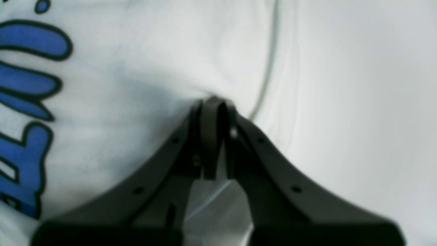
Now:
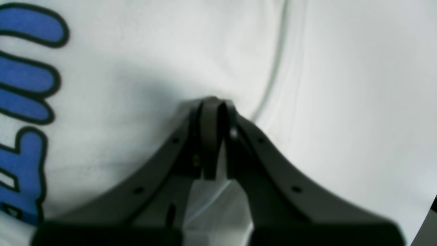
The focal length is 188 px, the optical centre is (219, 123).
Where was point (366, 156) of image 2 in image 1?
[405, 193]
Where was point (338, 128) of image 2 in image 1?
[381, 163]
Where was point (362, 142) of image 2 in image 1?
[403, 179]
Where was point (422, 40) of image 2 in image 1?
out of view
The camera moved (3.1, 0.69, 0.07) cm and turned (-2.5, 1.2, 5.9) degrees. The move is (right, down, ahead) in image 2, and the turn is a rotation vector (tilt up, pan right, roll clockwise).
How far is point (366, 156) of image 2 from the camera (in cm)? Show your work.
Match in image 1: (405, 193)
Lens distortion: small
Without the rotation = (405, 193) rotated by (2.5, -1.2, -5.9) degrees = (401, 164)
Disparity in x = 401 - 366 = 35 px
Pixels from centre = 401 - 219 = 182 px
Depth = (focal length · move right - pixels from centre · move ahead) / disparity = (188 · 3.1 - 182 · 0.07) / 35 = (582.8 - 12.74) / 35 = 570.06 / 35 = 16.3 cm
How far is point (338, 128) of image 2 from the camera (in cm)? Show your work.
Match in image 1: (381, 163)
Lens distortion: small
Without the rotation = (381, 163) rotated by (2.5, -1.2, -5.9) degrees = (376, 138)
Disparity in x = 376 - 338 = 38 px
Pixels from centre = 376 - 219 = 157 px
Depth = (focal length · move right - pixels from centre · move ahead) / disparity = (188 · 3.1 - 157 · 0.07) / 38 = (582.8 - 10.99) / 38 = 571.81 / 38 = 15.0 cm
